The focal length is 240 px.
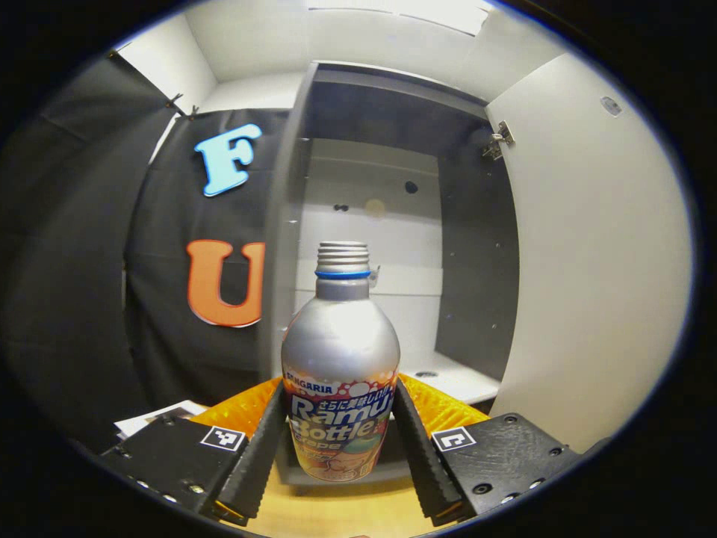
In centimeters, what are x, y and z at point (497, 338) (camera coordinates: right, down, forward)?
(23.0, 12.8, 33.1)

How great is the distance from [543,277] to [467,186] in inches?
11.42

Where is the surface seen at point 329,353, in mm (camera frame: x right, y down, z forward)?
(-11, 39, 91)

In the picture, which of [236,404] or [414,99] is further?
[414,99]

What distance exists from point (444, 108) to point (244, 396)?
1.734ft

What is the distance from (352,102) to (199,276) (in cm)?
64.8

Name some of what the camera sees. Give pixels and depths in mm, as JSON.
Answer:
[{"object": "bottle", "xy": [340, 359], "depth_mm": 90}, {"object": "cabinet", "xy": [461, 300], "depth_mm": 459}]

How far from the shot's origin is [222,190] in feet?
2.185

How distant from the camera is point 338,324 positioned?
9.8 cm

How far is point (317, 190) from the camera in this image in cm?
53.4

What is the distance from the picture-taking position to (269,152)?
73.0cm

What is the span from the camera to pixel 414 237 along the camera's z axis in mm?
558

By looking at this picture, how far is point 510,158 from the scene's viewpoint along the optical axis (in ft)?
0.966

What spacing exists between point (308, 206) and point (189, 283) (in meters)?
0.447

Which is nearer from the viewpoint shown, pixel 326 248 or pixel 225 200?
pixel 326 248

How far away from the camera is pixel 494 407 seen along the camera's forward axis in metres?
0.273

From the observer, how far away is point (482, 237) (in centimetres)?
39.9

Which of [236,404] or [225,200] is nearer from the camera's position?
[236,404]
